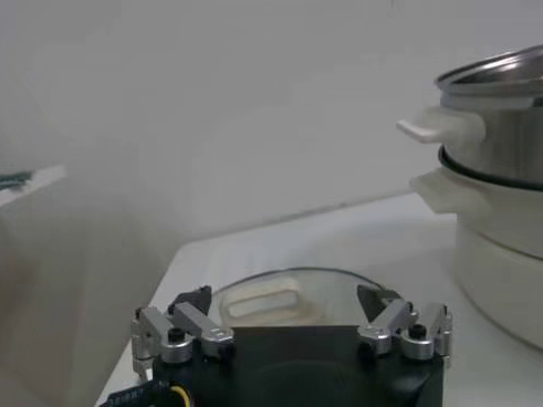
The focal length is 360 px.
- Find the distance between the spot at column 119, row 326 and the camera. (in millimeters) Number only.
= 761
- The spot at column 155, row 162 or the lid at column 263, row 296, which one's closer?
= lid at column 263, row 296
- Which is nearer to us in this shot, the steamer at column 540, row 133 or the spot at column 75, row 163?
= steamer at column 540, row 133
